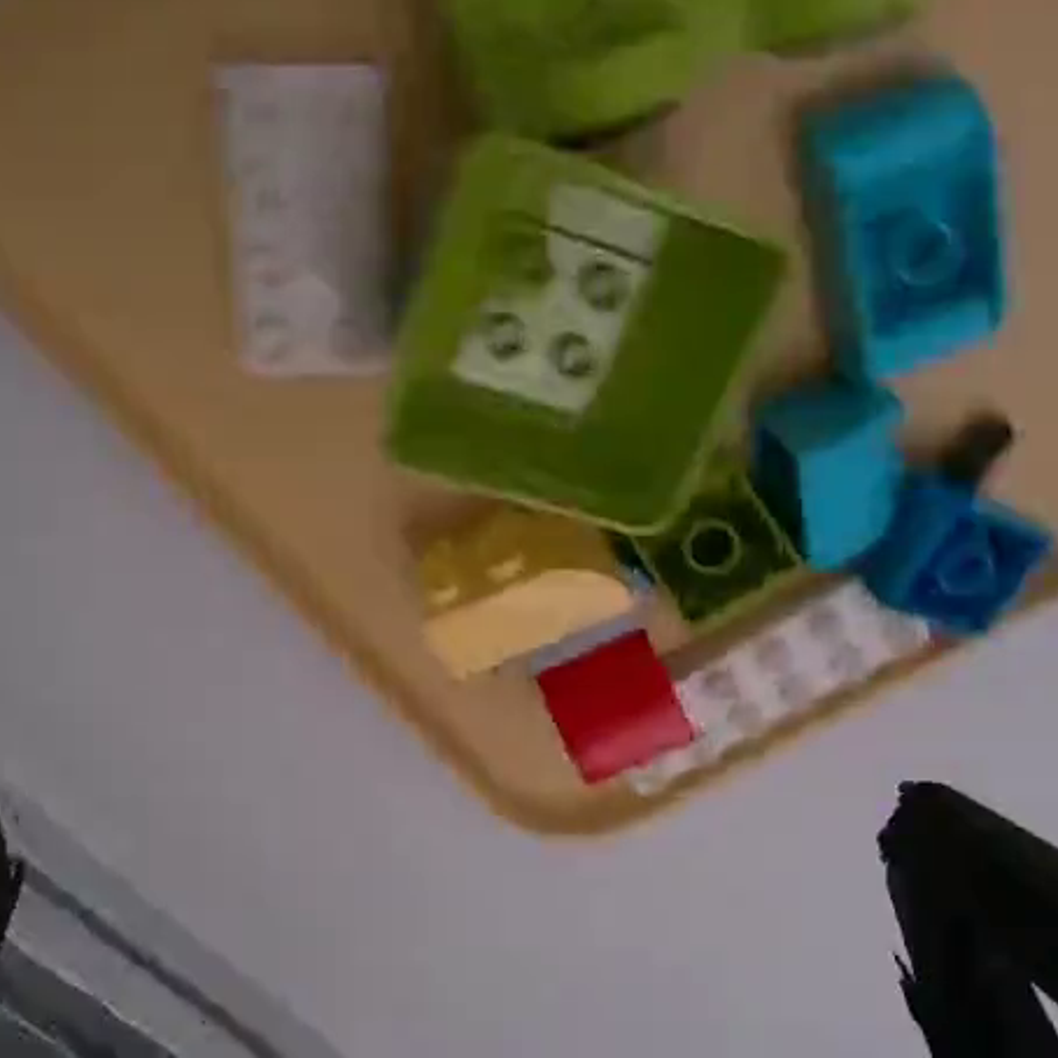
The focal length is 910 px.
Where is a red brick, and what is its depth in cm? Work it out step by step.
Location: (616, 704)
Opposite edges: (557, 733), (674, 681)
Size in pixels = √((674 - 557)² + (733 - 681)²) = 128 px
Physical size ≈ 3.4 cm
Distance from the camera = focal length · physical size / size in pixels = 910 · 3.4 / 128 = 24.2 cm
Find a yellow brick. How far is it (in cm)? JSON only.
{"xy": [499, 560], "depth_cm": 21.5}
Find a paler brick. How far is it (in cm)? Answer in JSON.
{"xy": [534, 621], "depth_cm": 21.7}
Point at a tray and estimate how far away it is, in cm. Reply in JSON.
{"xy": [185, 418], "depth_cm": 21.6}
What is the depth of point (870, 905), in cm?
33.2
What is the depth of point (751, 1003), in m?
0.356
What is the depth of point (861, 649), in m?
0.258
